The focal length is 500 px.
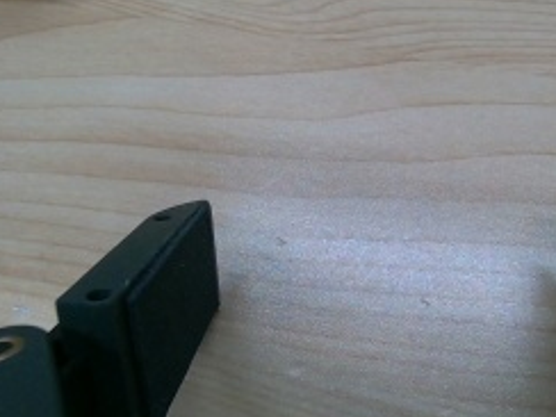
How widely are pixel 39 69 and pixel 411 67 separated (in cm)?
9.9

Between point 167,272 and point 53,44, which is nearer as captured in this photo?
point 167,272

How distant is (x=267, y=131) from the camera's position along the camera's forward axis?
0.124m

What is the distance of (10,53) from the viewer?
5.83 inches

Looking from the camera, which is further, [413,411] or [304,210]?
[304,210]

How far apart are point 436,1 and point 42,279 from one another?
125 mm

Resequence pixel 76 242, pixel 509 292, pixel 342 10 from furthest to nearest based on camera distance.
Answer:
pixel 342 10 → pixel 76 242 → pixel 509 292

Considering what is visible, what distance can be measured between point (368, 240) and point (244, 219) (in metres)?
0.028

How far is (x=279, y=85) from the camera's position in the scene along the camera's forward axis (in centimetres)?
13.1

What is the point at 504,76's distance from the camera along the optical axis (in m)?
0.123

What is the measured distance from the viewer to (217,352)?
0.325 ft

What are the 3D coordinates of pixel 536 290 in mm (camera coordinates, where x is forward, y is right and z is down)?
(95, 53, 17)

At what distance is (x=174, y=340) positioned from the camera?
75mm

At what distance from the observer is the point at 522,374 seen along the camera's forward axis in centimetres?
8.8

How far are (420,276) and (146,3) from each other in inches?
4.44

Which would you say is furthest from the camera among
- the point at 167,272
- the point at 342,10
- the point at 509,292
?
the point at 342,10

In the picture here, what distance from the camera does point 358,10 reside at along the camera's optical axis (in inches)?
5.57

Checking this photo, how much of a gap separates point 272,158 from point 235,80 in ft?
0.089

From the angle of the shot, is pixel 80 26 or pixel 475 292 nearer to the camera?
pixel 475 292

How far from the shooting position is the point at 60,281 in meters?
0.112

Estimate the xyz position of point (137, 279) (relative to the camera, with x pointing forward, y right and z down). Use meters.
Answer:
(0.067, -0.018, 0.009)

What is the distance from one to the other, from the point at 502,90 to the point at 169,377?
0.103m

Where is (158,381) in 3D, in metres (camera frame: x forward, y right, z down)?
(0.070, -0.016, 0.023)
